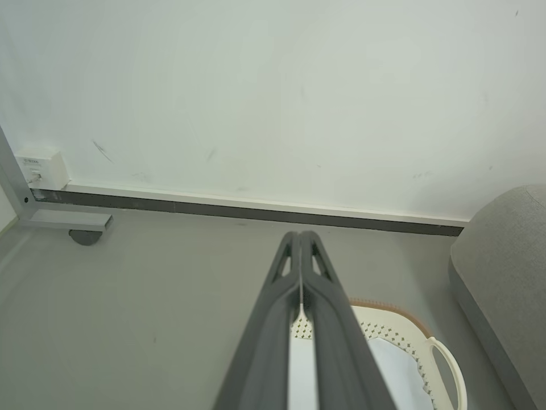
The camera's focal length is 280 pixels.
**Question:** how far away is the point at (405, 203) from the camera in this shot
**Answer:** 80.8 cm.

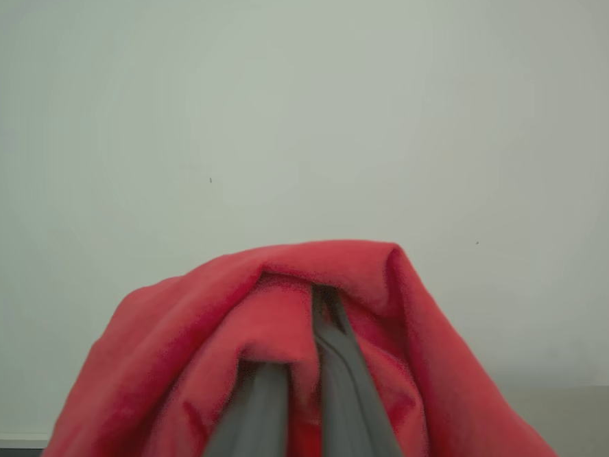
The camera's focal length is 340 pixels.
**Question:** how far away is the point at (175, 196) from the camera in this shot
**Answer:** 56.1 cm.

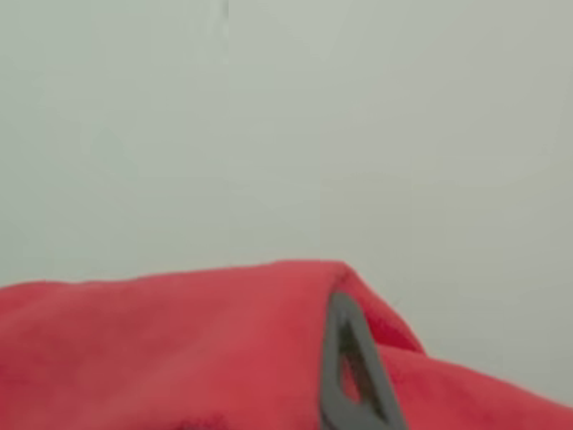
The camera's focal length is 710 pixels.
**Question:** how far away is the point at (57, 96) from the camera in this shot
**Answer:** 57.0 cm.

